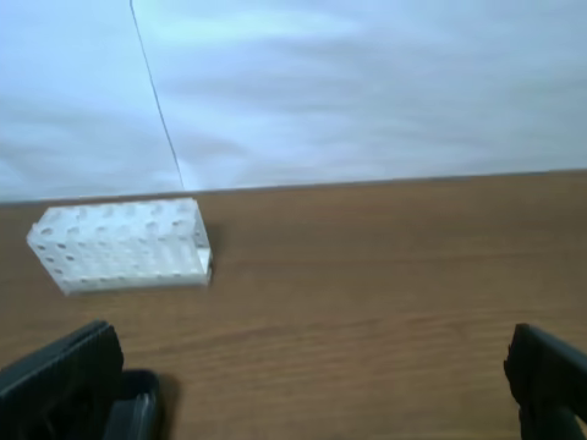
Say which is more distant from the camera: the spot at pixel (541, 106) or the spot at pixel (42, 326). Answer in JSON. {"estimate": "spot at pixel (541, 106)"}
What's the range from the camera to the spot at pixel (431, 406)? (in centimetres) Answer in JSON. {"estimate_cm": 35.2}
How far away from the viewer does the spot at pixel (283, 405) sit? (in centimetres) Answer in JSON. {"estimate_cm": 36.6}
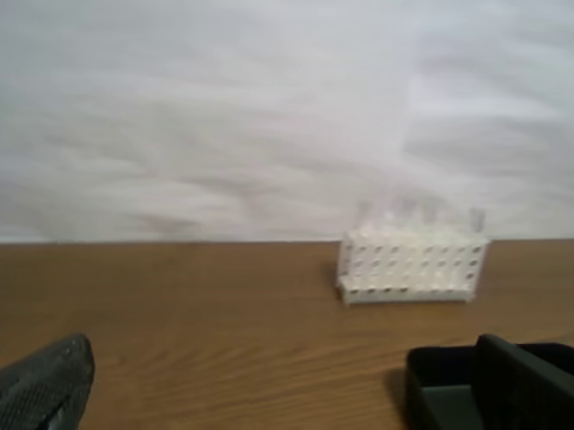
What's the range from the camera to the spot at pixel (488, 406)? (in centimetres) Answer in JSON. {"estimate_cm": 8.9}
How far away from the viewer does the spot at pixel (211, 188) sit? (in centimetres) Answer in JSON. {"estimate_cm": 60.9}
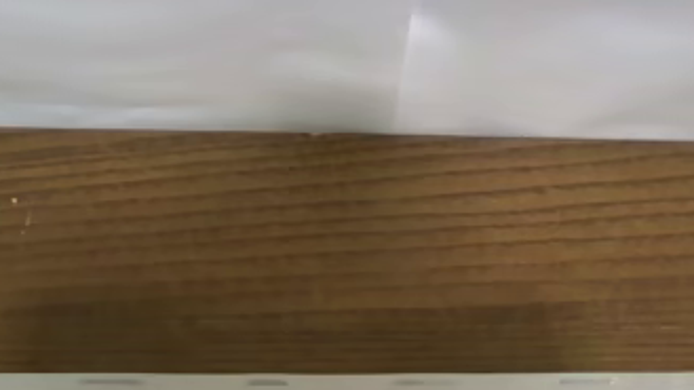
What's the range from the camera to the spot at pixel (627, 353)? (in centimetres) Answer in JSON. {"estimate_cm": 23.6}
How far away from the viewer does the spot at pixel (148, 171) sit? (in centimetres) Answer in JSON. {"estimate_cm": 27.5}
